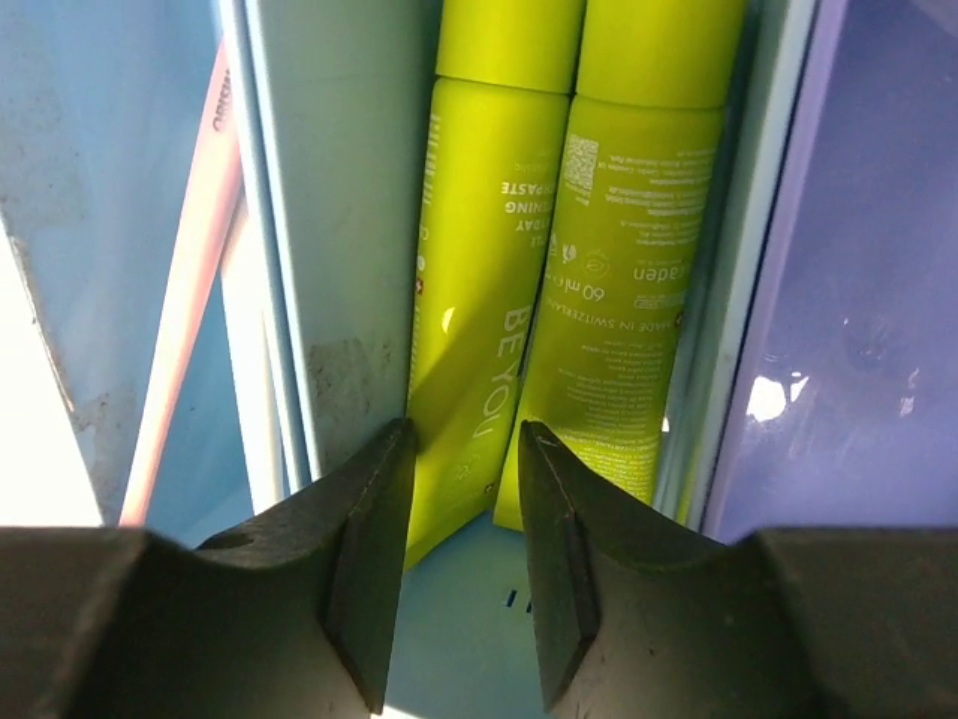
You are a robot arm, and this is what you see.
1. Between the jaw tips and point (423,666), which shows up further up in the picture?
The jaw tips.
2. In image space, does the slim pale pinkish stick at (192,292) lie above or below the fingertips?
Above.
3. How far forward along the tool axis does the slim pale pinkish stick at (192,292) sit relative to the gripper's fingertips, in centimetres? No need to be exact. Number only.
3
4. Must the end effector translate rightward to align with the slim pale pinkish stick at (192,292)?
No.
